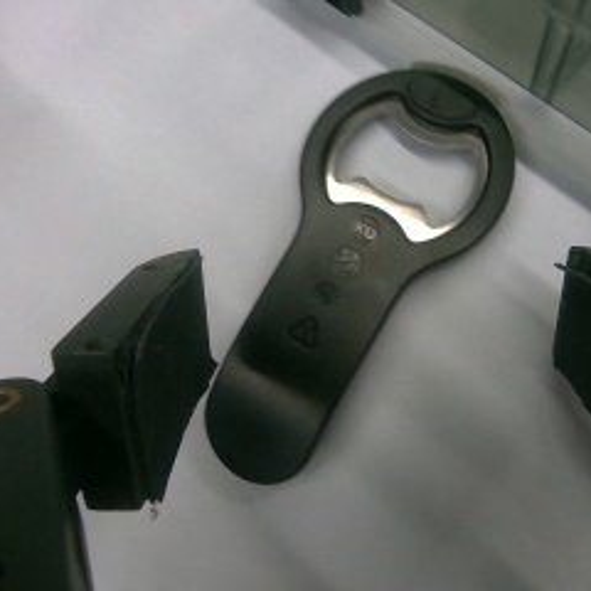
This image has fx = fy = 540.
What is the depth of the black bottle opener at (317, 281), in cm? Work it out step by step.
Actual size ~ 9.2 cm
Endpoints: (207, 423), (469, 90)
Size in the image = sqrt((469 - 207)**2 + (423 - 90)**2) = 424 px
Depth = focal length * actual size / size in the image = 540 * 9.2 / 424 = 11.7 cm
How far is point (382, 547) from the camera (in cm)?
11.3
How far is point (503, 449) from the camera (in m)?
0.110
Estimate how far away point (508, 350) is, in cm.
11.3
